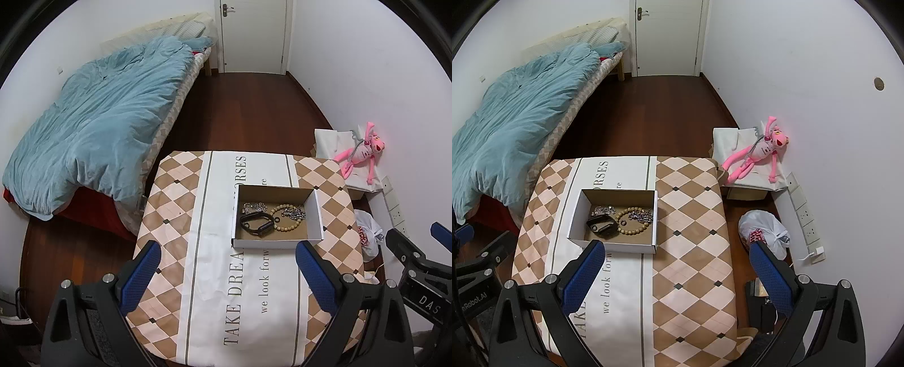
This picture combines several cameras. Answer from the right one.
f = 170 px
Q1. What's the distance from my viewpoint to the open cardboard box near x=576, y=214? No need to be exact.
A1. 33 cm.

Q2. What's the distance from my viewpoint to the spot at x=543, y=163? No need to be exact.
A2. 53 cm.

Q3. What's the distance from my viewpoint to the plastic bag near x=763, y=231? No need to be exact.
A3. 69 cm.

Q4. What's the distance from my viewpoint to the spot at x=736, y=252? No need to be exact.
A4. 80 cm.

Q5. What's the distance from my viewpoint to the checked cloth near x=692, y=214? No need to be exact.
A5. 42 cm.

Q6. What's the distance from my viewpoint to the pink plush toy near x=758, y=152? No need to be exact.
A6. 81 cm.

